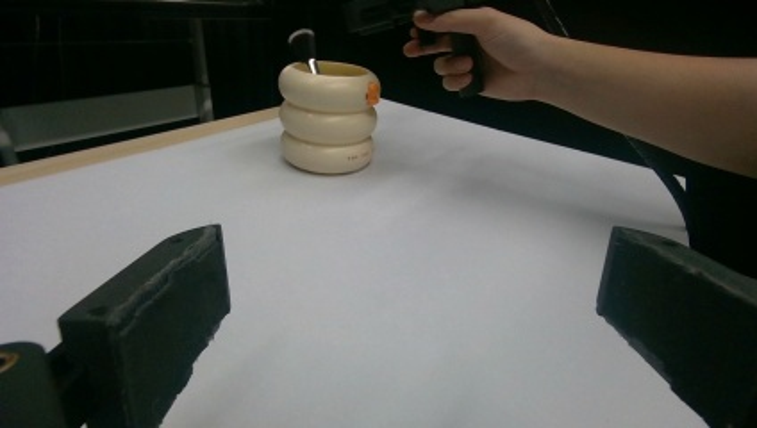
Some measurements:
(1) Estimate the real-world distance between the cup at (x=327, y=111) and the makeup brush at (x=304, y=36). Use a full sentence.
Solution: Measured point to point, the cup at (x=327, y=111) and the makeup brush at (x=304, y=36) are 9.2 centimetres apart.
(2) How much is the width of the cup at (x=327, y=111)? Use a full sentence.
Solution: A gripper closing on the cup at (x=327, y=111) needs an opening of about 9.5 centimetres.
